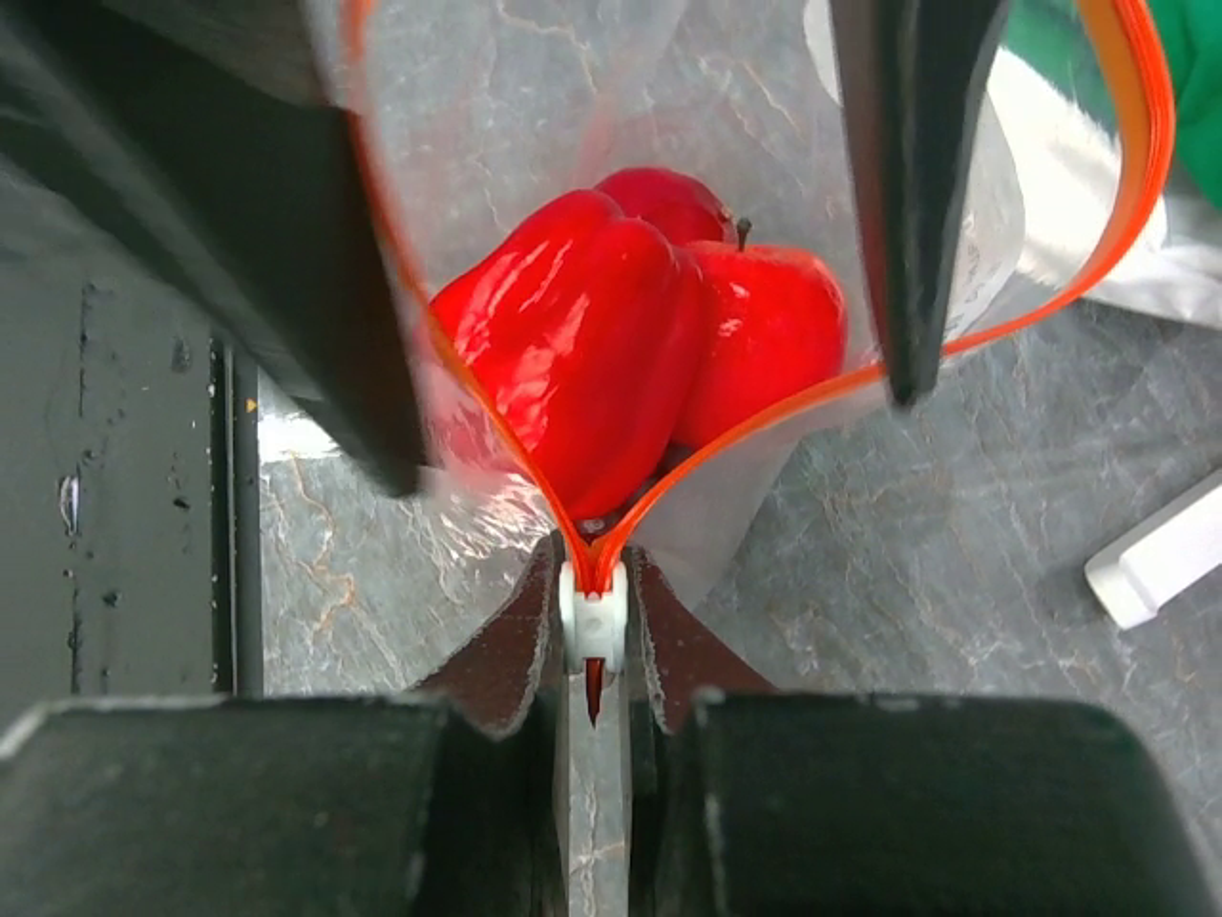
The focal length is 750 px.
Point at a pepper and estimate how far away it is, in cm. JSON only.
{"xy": [579, 323], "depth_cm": 18.8}
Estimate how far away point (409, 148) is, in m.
0.387
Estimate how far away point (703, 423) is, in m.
0.230
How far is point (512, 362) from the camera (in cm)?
19.5
